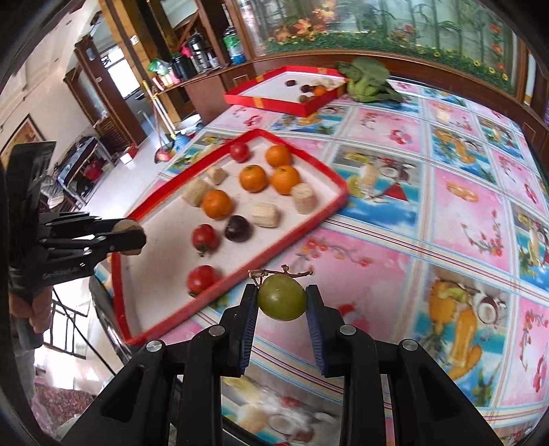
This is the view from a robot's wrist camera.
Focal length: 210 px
To grasp the green fruit located at [281, 297], what opening width is needed?
=> 2.7 cm
Estimate the distance between the camera and the dark purple fruit located at [237, 230].
=> 21.2 cm
I'm trying to figure out if the large orange located at [284, 177] or the red tomato located at [202, 276] is closer to the camera. Which?
=> the red tomato
What's the depth of the green fruit located at [281, 297] in this frame?
=> 10.6 cm
